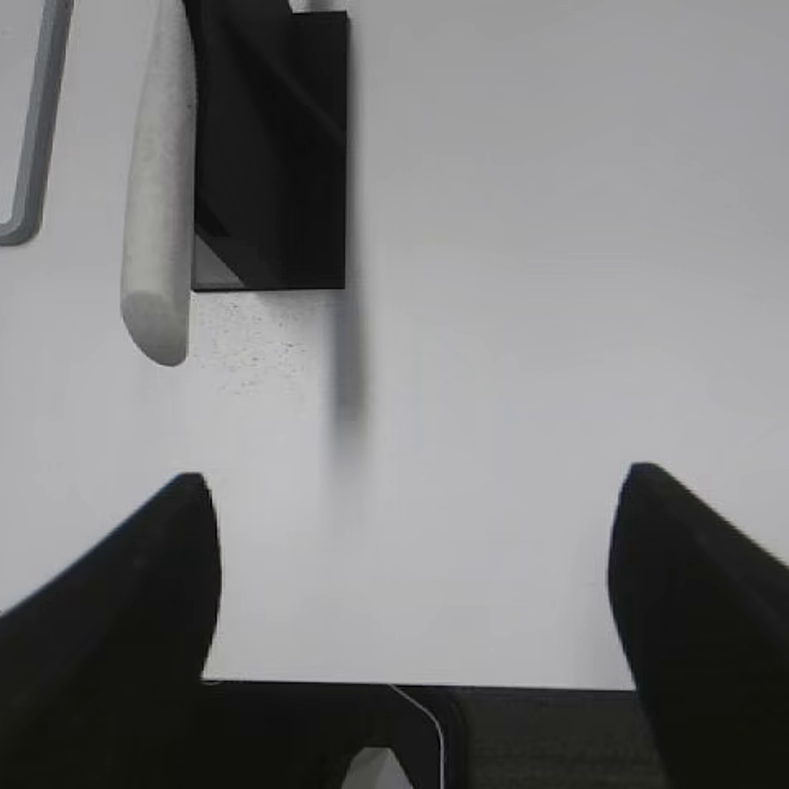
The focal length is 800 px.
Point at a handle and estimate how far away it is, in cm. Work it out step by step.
Location: (158, 183)
Endpoints: (128, 180), (193, 184)
Apparent span = √((193 − 128)² + (184 − 180)²) = 65 px
Physical span ≈ 2.1 cm
Depth = focal length × physical span / apparent span = 800 × 2.1 / 65 = 25.8 cm
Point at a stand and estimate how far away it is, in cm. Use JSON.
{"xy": [283, 183], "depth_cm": 39.5}
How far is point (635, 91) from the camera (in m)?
0.413
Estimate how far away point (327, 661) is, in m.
0.367
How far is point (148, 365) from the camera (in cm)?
40.3
